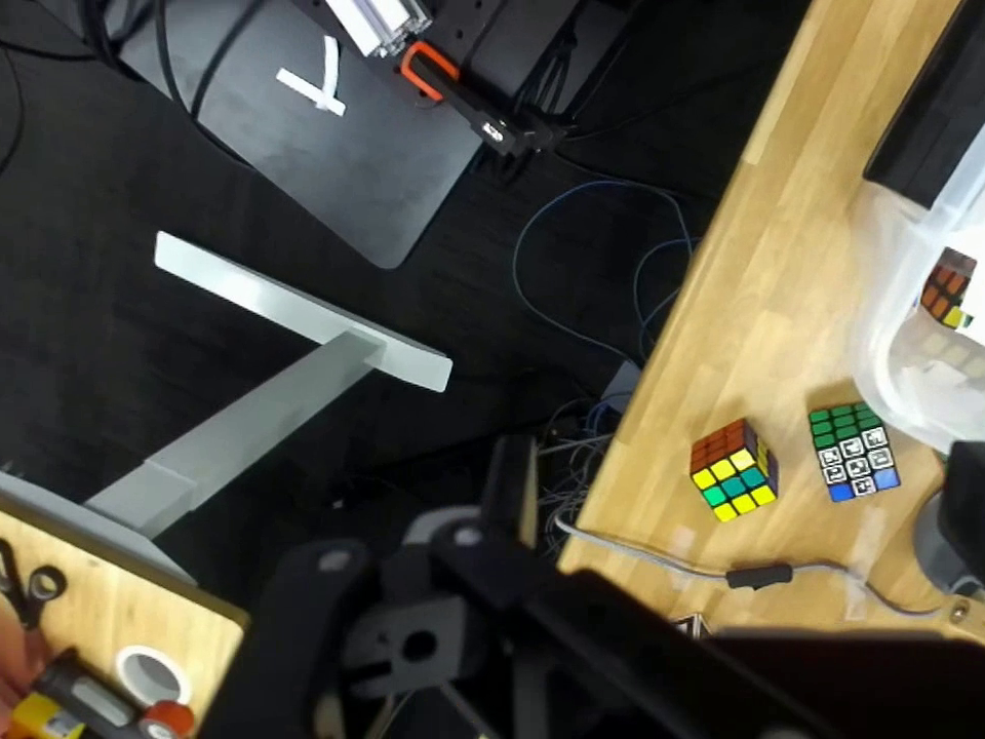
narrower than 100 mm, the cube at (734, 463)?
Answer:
Yes.
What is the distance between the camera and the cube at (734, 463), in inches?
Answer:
The depth is 24.0 in.
